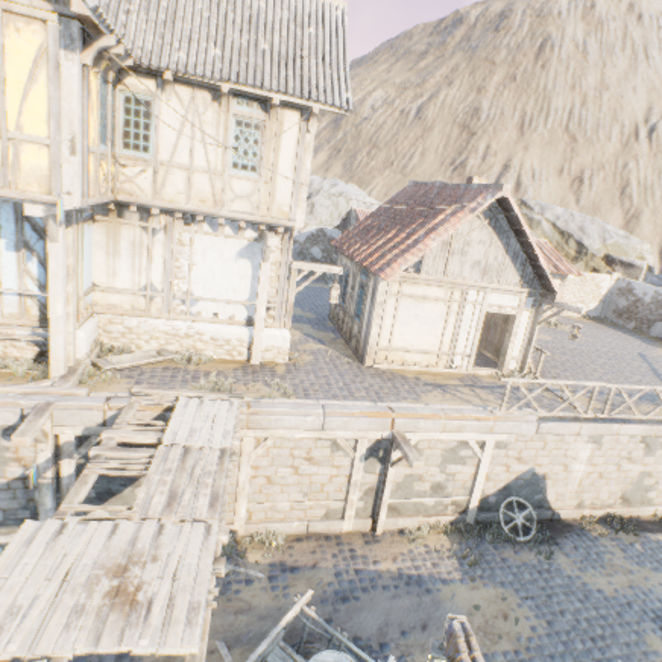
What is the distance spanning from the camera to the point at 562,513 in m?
14.0

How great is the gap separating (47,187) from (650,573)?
54.7 feet

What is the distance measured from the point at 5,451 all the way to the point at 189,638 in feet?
23.8

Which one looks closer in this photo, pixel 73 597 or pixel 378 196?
pixel 73 597

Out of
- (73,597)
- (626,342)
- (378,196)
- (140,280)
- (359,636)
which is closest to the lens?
(73,597)

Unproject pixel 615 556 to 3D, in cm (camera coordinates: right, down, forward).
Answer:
(801, 635, 1275)

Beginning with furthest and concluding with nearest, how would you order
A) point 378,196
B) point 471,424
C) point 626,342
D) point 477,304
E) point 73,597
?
point 378,196, point 626,342, point 477,304, point 471,424, point 73,597

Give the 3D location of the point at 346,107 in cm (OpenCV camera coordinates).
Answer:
(44, -555, 1230)

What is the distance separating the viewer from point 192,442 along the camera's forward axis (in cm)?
911

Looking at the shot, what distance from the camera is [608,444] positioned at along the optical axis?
1374 cm

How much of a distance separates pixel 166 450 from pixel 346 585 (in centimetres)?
526

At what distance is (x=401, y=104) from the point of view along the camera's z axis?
73166mm

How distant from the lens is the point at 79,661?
338 inches

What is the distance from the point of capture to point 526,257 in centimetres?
1517

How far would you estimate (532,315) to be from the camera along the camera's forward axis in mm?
15987

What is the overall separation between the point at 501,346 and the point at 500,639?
1033cm

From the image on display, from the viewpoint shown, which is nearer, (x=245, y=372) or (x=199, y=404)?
(x=199, y=404)

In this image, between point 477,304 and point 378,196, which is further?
point 378,196

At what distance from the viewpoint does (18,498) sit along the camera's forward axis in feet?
35.2

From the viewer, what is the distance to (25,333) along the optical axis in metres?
11.8

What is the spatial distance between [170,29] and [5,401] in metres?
8.94

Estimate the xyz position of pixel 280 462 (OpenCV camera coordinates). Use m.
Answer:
(-1.18, 3.16, 11.70)

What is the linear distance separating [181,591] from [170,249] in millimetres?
9469
